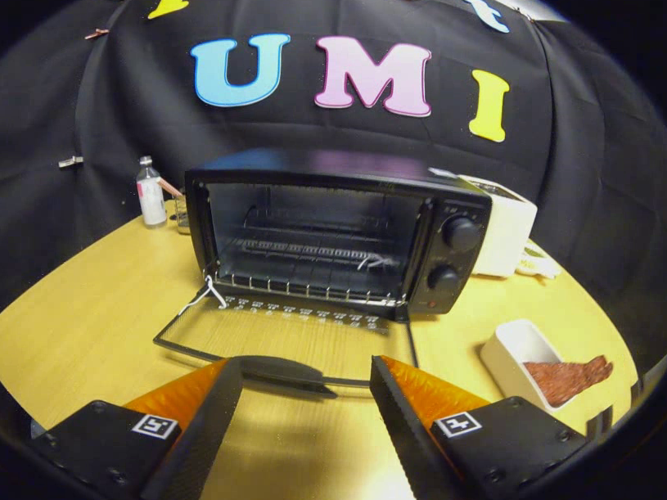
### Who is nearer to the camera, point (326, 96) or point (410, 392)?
Going with point (410, 392).

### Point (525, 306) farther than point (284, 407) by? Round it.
About 0.15 metres.

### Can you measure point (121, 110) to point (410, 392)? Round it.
It's about 1.08 metres.

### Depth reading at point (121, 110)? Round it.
Depth: 0.57 metres.

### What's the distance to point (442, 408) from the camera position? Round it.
Close to 0.08 metres.

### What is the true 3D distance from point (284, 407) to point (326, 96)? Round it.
approx 0.82 metres

